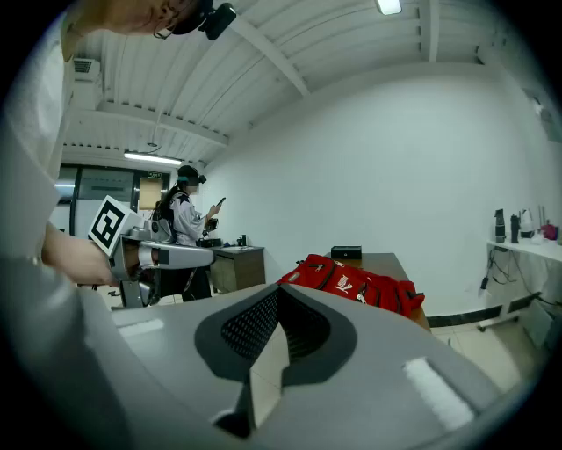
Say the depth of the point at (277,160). 1.70 m.
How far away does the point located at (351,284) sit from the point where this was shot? 0.41 m.
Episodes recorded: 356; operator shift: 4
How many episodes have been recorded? 356 episodes
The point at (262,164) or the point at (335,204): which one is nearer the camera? The point at (335,204).
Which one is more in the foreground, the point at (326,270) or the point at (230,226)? The point at (326,270).
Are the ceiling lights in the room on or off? On
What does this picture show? A fisheye view from a gripper in a white-walled room, with a red fabric item on a table ahead, a person close by on the left, and another person standing in the background looking at a handheld device.
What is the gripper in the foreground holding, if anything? Nothing visible
